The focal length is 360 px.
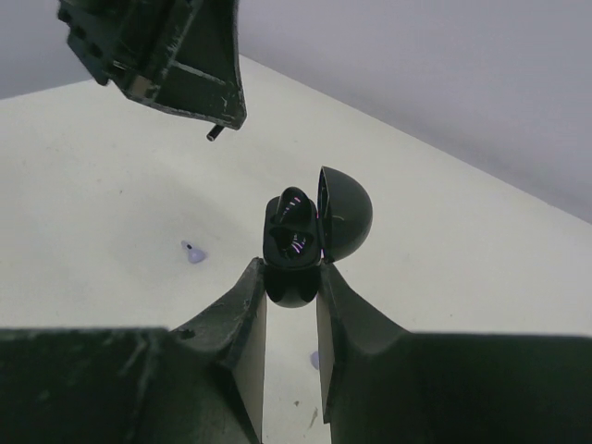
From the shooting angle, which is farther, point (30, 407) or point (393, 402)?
point (393, 402)

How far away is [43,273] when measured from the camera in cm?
32.5

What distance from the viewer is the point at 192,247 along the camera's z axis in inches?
14.31

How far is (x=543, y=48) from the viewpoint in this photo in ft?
1.512

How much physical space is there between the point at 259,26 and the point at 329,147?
1.194ft

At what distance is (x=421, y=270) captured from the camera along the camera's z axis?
0.392 meters

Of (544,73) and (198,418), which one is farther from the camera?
(544,73)

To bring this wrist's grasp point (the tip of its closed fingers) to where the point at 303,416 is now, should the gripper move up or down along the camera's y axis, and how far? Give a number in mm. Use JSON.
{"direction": "down", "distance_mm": 127}

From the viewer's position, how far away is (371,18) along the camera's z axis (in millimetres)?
581

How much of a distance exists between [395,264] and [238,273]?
170 mm

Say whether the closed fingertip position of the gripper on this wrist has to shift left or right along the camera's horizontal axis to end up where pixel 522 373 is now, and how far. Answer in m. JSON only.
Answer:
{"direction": "right", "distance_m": 0.022}

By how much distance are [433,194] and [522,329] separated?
20.7 cm

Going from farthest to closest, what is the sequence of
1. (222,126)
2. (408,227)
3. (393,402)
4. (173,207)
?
(408,227) → (173,207) → (222,126) → (393,402)

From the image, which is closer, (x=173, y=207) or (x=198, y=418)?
(x=198, y=418)

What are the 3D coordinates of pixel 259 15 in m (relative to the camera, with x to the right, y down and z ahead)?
(-0.076, -0.420, 0.718)

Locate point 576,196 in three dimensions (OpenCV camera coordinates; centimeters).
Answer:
(40.3, -4.0, 51.4)

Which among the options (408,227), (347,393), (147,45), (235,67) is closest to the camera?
(347,393)

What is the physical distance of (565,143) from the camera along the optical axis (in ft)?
1.617

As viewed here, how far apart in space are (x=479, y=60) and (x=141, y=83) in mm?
517

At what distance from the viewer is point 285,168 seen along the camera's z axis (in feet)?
1.614

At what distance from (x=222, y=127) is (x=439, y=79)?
0.450 metres

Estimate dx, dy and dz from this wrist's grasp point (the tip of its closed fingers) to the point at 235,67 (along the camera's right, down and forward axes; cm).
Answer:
(-3.3, -10.5, 5.1)

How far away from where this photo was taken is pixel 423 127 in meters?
0.612

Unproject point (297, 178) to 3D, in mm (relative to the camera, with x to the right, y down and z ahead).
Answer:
(0, -62, 482)

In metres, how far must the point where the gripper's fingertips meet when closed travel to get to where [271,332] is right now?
0.184

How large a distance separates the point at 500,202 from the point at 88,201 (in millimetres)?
532

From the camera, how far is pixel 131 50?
0.143 meters
